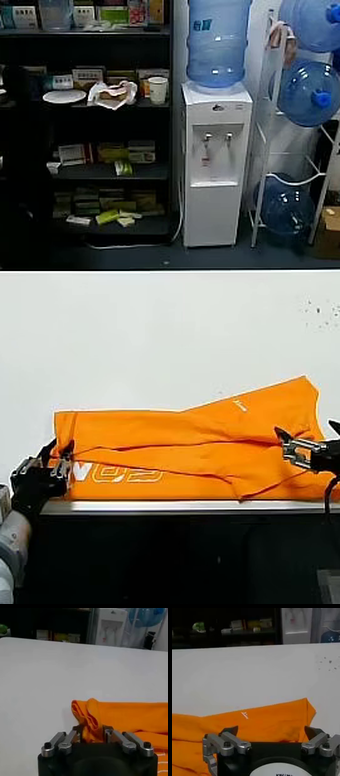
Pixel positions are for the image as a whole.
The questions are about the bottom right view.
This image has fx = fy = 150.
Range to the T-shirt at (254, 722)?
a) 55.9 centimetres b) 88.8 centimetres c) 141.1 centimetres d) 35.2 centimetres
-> d)
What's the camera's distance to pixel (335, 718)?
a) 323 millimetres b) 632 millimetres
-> a)
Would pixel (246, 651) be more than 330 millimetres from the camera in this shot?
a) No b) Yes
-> b)
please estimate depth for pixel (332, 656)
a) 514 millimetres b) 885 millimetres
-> a)
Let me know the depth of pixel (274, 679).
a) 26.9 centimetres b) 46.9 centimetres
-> b)
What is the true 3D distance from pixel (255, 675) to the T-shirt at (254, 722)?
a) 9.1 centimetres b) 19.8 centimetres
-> b)
